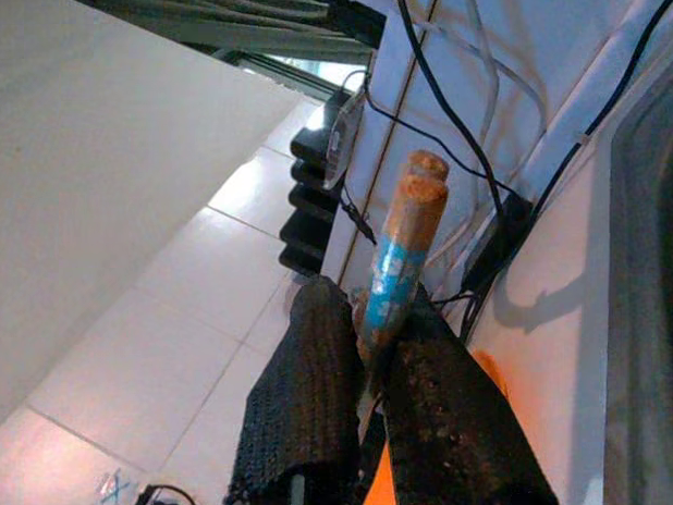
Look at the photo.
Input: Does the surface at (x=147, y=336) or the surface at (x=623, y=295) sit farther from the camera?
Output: The surface at (x=147, y=336)
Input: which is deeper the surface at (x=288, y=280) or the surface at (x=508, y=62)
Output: The surface at (x=288, y=280)
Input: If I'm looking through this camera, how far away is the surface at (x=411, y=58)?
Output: 17.5 in
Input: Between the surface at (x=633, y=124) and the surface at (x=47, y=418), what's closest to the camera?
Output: The surface at (x=633, y=124)
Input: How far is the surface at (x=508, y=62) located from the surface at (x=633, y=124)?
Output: 5.3 in
